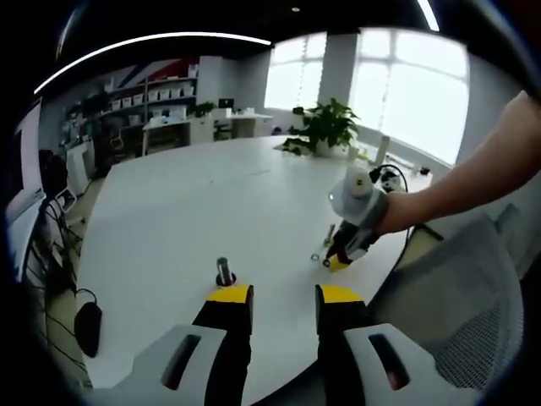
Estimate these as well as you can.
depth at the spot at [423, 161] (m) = 1.85
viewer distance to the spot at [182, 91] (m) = 3.59
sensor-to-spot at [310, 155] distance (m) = 1.03
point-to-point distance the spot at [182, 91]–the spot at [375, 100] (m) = 4.64
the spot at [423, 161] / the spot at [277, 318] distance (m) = 2.67
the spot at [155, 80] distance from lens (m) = 2.99
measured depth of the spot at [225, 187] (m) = 0.59
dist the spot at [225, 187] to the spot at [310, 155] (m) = 0.63
